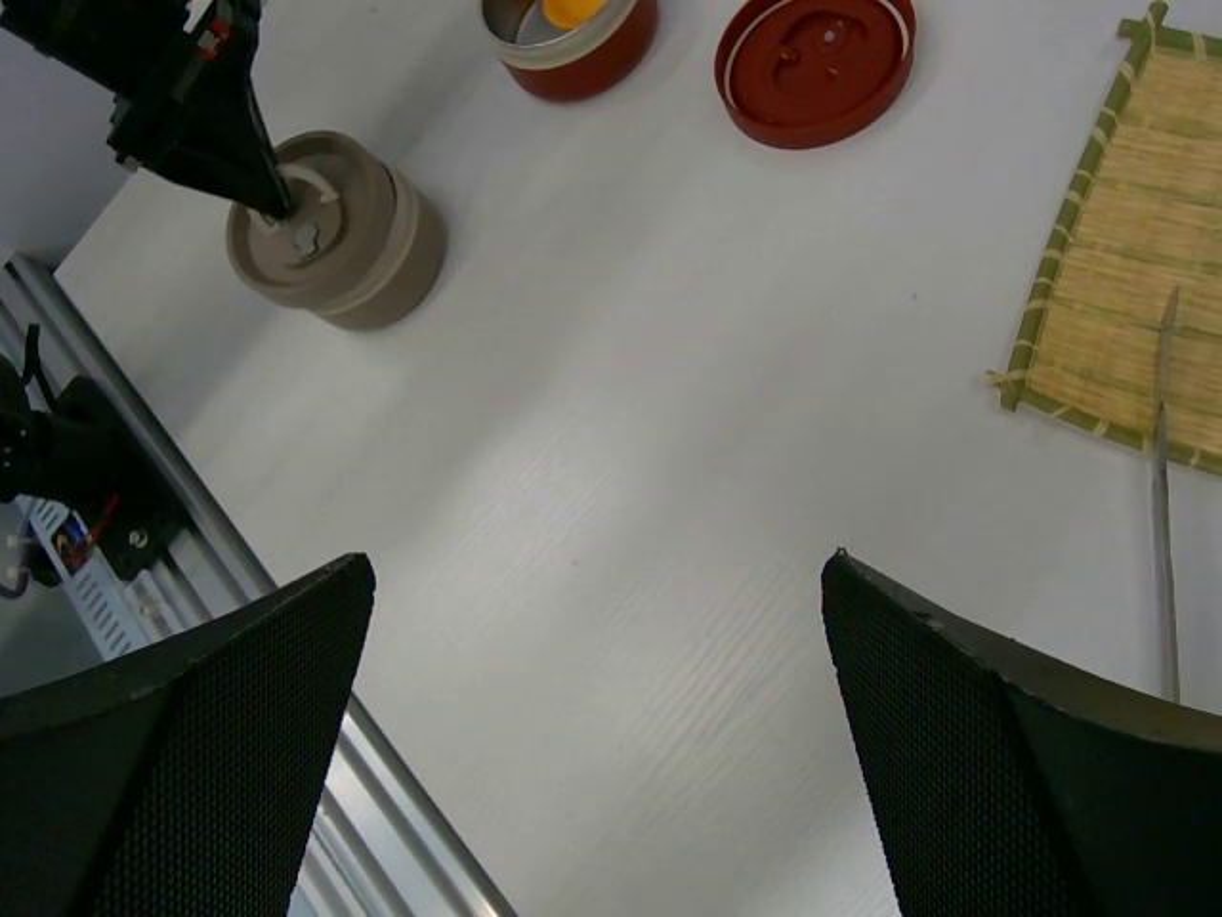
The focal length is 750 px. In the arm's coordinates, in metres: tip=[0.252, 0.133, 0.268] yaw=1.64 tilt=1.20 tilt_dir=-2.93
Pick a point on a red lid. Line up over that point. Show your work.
Red lid: at (808, 67)
Where the gripper would land: (770, 645)
Offset right in the picture ~ 0.046 m
Offset up in the picture ~ 0.342 m
Picture right, in the arm's axes = (cos(yaw), sin(yaw)) = (cos(1.64), sin(1.64)) = (-0.069, 0.998)
Picture up, in the arm's axes = (-sin(yaw), cos(yaw)) = (-0.998, -0.069)
Move = offset right * picture right + offset up * picture up = 0.046 * (-0.069, 0.998) + 0.342 * (-0.998, -0.069) = (-0.344, 0.022) m
New position = tip + move = (0.252, 0.133) + (-0.344, 0.022) = (-0.092, 0.155) m
Length of the move = sqrt((-0.344)**2 + 0.022**2) = 0.345 m
Lined up already (within 0.02 m)? 0.345 >= 0.02, so no
